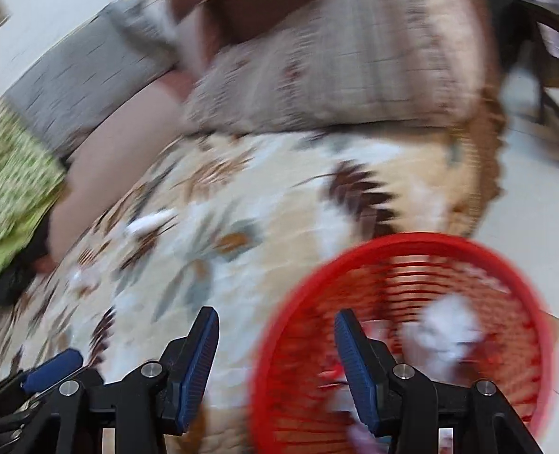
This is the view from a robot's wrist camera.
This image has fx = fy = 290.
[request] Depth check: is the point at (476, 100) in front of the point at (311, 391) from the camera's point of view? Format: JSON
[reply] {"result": false}
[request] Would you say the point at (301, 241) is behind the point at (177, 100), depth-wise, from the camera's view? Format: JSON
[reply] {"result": false}
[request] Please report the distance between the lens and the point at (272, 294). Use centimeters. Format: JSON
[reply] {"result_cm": 25.9}
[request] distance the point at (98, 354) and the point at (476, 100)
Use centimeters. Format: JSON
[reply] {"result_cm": 57.8}
